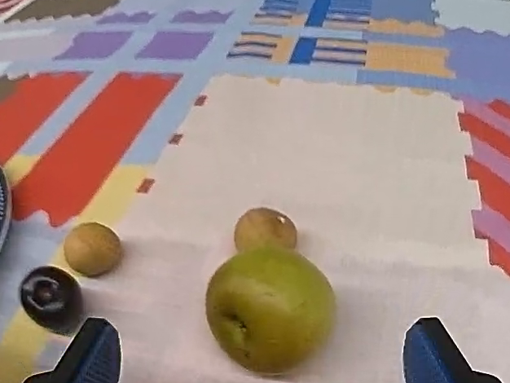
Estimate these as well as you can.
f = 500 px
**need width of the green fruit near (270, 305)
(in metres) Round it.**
0.05 metres

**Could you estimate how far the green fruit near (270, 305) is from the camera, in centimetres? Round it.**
17 centimetres

